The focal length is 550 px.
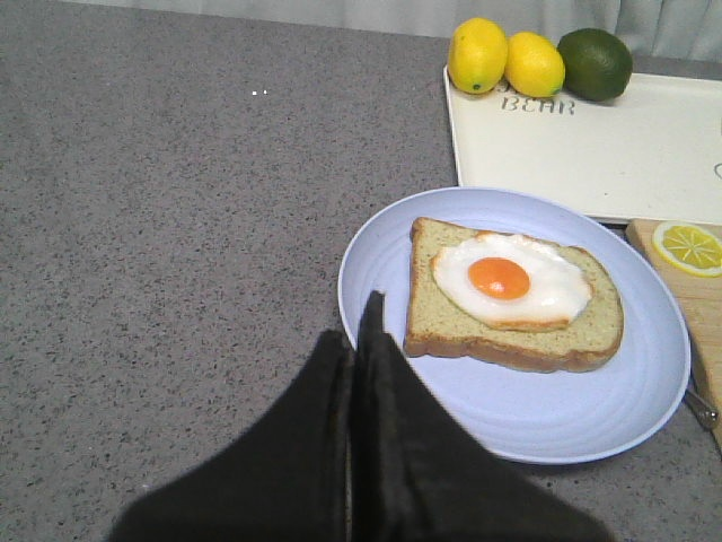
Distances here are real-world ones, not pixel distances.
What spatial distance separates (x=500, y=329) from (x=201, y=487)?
30.9cm

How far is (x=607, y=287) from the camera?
0.387m

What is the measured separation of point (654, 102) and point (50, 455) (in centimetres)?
65.5

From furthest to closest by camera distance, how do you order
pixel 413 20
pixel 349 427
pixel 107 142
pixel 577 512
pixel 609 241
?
1. pixel 413 20
2. pixel 107 142
3. pixel 609 241
4. pixel 349 427
5. pixel 577 512

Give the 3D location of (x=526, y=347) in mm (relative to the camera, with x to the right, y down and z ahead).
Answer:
(103, 63, 346)

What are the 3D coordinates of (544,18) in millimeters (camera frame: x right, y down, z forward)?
(230, -286, 702)

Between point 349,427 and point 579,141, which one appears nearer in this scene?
point 349,427

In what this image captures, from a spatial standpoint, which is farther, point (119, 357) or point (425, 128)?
point (425, 128)

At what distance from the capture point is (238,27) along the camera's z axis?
2.286 ft

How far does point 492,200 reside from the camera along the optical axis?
0.445 meters

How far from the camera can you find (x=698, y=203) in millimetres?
498

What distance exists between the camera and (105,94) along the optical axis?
1.850ft

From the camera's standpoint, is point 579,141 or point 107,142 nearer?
point 107,142

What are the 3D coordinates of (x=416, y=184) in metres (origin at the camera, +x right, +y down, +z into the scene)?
(0.049, -0.055, 0.493)

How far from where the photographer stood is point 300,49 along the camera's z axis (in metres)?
0.666

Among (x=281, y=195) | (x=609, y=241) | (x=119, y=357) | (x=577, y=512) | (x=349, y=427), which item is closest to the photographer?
(x=577, y=512)

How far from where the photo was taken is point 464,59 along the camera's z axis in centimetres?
57.9

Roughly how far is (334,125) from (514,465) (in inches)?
14.12

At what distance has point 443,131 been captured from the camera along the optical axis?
559 millimetres

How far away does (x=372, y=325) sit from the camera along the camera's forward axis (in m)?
0.123

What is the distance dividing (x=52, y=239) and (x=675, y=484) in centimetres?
44.1

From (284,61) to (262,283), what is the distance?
343 millimetres

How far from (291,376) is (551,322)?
16.7cm
